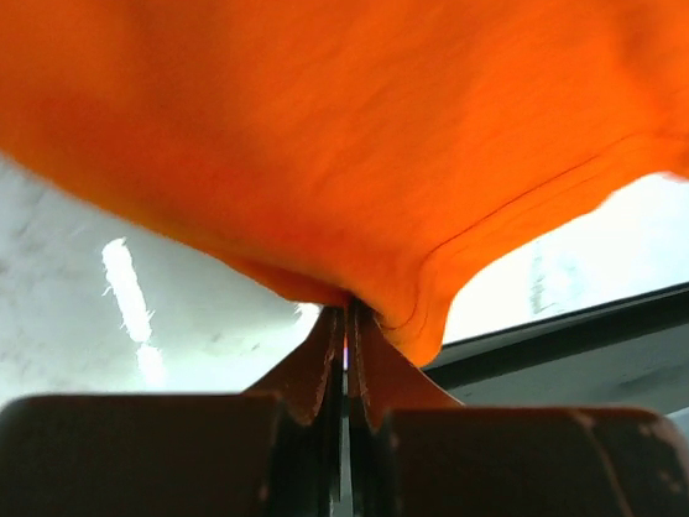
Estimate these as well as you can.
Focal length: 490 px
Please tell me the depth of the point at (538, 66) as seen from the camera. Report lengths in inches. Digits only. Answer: 4.6
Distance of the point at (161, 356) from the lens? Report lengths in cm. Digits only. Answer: 14.3
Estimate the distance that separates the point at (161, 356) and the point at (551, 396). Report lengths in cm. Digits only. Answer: 20.1
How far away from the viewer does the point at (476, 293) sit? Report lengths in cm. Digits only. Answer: 17.6
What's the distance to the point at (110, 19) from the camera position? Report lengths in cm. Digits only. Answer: 8.4
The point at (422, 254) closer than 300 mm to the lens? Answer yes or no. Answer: Yes
